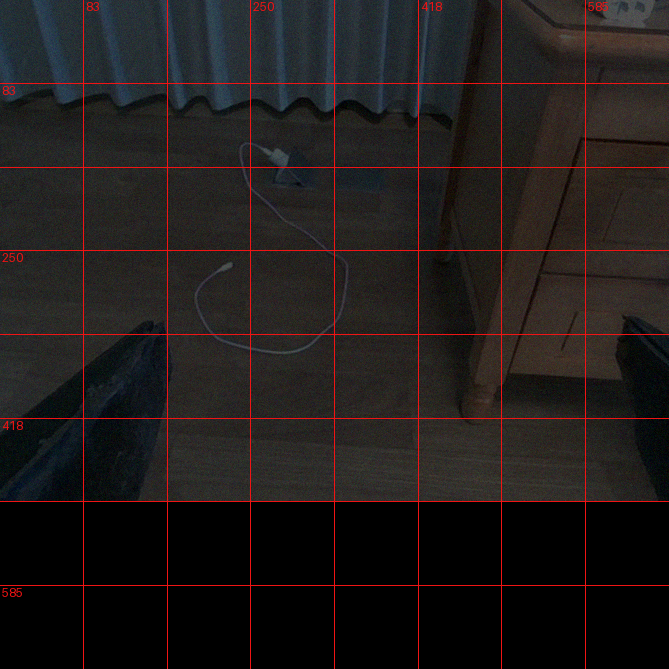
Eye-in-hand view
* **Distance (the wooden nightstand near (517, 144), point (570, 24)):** 5.6 inches
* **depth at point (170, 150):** 53.9 inches
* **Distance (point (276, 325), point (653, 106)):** 24.0 inches
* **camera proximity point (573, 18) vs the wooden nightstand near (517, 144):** point (573, 18)
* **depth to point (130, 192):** 46.9 inches
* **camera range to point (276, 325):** 34.6 inches
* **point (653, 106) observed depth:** 17.6 inches
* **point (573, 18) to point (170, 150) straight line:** 44.1 inches
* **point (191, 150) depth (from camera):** 54.1 inches
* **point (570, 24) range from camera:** 16.2 inches
